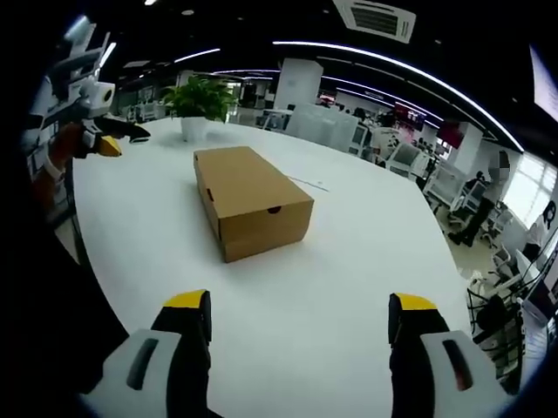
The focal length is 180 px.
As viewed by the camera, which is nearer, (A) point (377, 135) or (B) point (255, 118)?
(A) point (377, 135)

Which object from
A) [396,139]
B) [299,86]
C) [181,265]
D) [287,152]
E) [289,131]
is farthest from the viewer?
[299,86]

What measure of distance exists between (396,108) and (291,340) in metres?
3.69

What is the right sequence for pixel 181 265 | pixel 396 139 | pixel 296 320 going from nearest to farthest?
pixel 296 320, pixel 181 265, pixel 396 139

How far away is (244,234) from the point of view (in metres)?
0.26

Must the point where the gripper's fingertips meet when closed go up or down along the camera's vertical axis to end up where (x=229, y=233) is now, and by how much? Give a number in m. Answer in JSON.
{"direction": "up", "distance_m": 0.026}

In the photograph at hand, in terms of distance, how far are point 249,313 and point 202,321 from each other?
163 mm

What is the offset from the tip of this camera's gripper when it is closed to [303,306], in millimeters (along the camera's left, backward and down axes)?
(-6, -115, 81)

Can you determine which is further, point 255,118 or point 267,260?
point 255,118

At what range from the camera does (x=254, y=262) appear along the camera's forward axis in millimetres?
292

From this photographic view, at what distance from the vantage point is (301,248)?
34.0 centimetres

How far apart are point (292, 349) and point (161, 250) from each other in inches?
10.42

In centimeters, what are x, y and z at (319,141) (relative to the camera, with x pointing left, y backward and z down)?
(-17.9, -112.8, -46.6)

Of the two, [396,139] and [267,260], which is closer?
[267,260]

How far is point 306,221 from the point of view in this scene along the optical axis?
32.2 centimetres

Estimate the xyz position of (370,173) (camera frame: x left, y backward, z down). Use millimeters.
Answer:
(-377, -818, -189)

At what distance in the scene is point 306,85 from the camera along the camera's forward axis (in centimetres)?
448.4

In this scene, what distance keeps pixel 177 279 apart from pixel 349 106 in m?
6.48

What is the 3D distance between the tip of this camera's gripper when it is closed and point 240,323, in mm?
141

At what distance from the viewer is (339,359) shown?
0.18m

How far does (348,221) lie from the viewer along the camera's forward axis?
17.52 inches

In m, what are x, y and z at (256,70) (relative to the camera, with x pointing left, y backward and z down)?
(1.157, -4.583, -4.634)

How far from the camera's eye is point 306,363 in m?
0.17

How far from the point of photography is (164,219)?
320 millimetres

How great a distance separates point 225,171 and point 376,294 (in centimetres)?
36.4

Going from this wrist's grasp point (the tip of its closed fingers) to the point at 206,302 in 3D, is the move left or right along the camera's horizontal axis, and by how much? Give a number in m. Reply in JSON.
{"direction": "left", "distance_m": 0.065}

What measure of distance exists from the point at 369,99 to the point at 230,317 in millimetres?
6706
